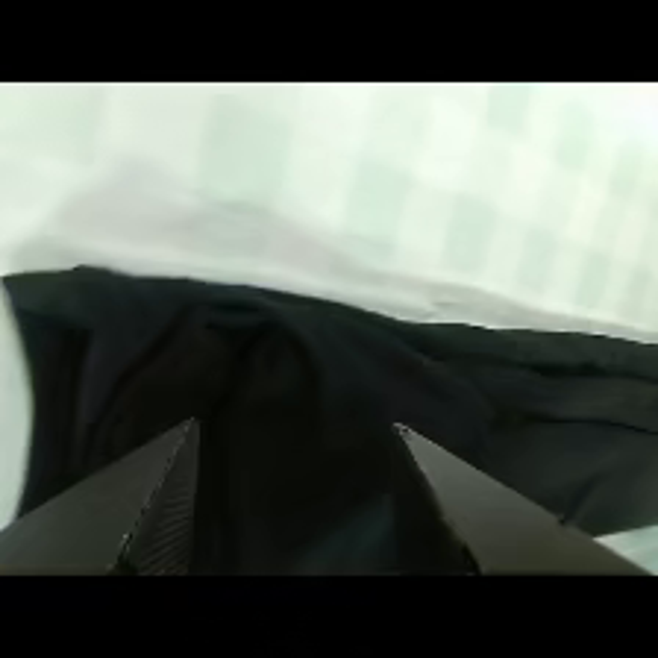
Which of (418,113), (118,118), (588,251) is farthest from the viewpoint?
(588,251)

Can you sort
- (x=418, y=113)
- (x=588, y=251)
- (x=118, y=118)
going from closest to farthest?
(x=118, y=118)
(x=418, y=113)
(x=588, y=251)

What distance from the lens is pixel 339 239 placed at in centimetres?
31.3

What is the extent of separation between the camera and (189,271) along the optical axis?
0.880ft

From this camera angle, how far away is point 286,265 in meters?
0.298

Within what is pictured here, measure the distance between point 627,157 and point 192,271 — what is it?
331 millimetres

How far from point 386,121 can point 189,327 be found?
12.8cm

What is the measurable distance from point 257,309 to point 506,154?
17.8 cm

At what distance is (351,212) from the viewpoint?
31.3 cm

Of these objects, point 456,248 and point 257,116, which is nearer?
point 257,116

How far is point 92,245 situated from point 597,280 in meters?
0.366

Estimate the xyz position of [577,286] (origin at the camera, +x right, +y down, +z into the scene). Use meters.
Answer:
(0.179, -0.036, 0.466)

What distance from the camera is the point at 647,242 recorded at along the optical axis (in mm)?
517

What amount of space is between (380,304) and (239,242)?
0.305 ft

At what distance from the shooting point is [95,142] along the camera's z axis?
0.227m

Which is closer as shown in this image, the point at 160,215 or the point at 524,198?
the point at 160,215

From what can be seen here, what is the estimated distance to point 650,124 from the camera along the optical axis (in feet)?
1.543

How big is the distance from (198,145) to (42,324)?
0.272ft

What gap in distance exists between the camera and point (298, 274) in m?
0.304

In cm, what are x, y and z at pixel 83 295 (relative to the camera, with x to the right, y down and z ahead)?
(-7.6, -1.5, 24.0)

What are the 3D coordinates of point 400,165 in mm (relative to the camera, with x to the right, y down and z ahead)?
(43, -80, 325)

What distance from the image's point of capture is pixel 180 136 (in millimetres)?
247

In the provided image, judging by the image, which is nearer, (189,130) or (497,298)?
(189,130)
